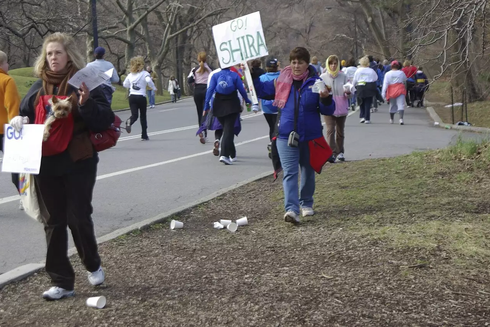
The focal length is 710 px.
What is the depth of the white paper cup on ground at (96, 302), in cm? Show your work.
Edges: (86, 304), (106, 301)
Physical span: about 13.3 cm
Span in pixels = sqrt((106 - 86)^2 + (304 - 301)^2) = 20 px
Distance = focal length * physical span / span in pixels = 710 * 13.3 / 20 = 472.1 cm
